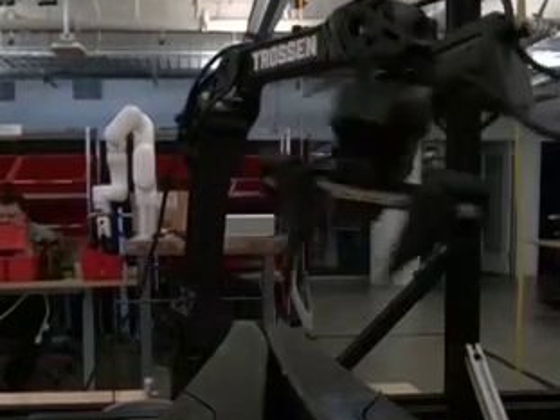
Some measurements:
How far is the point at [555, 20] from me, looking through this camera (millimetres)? 4270
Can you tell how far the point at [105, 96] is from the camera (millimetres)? 4840
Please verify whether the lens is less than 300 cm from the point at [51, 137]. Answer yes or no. no
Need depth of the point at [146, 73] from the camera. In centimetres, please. 478.1
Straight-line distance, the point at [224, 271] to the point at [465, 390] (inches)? 14.4
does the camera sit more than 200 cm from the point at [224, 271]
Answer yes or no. no
